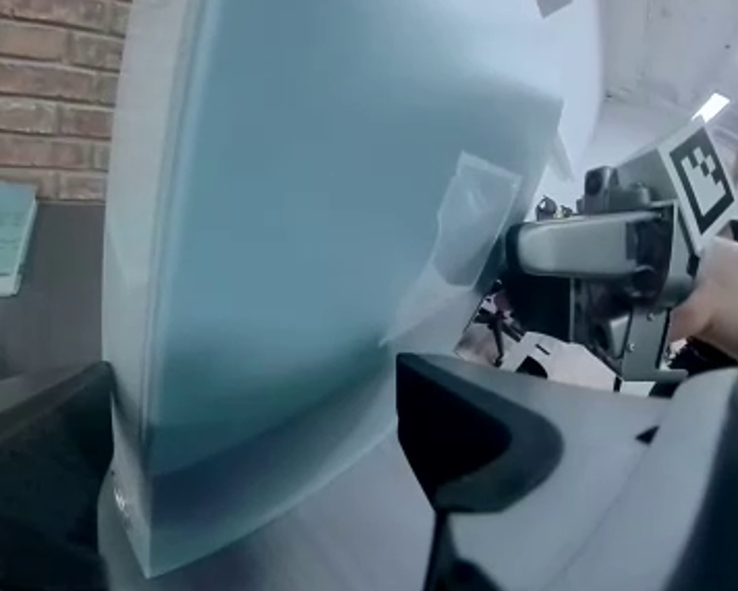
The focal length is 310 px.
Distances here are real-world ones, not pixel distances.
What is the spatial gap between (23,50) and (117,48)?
5.86 inches

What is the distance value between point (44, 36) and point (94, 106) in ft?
0.458

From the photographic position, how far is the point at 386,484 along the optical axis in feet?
0.826

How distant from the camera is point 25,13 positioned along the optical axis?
5.19 inches

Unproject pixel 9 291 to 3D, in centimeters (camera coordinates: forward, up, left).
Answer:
(19.1, -2.5, 35.9)

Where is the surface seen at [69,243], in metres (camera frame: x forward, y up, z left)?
(0.295, 0.048, 0.398)

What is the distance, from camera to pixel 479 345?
209.2 centimetres

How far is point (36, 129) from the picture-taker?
9.62 inches

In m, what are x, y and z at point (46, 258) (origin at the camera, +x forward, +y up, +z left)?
(0.256, 0.021, 0.391)

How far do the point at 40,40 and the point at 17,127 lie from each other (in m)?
0.143

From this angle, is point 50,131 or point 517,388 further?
point 50,131

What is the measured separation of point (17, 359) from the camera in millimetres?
169

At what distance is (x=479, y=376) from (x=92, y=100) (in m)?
0.576

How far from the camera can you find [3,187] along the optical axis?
235 millimetres

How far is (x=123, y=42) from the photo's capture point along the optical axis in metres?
0.269

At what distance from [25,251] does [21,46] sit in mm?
312

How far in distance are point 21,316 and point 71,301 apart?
57mm

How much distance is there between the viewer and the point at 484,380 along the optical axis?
0.078 metres

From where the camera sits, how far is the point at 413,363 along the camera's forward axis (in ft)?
0.299
